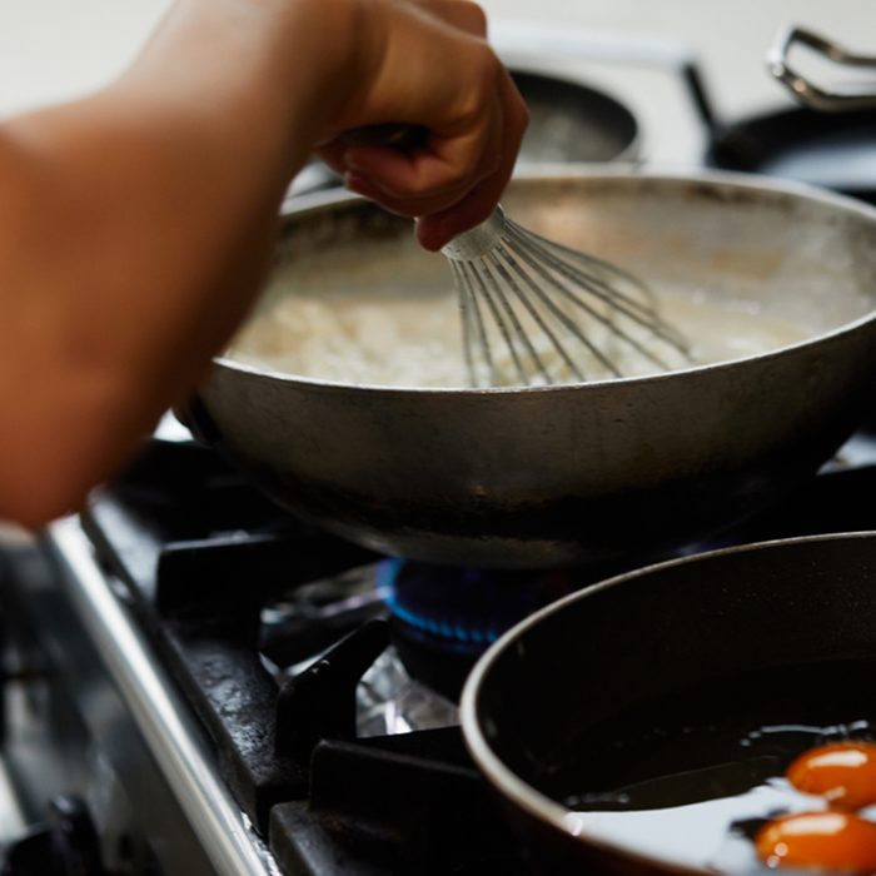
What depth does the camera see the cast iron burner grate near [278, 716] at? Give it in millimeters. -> ~801 millimeters
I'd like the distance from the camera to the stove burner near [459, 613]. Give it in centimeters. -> ~89.7 centimeters
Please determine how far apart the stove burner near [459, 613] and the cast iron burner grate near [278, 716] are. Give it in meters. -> ~0.118 meters
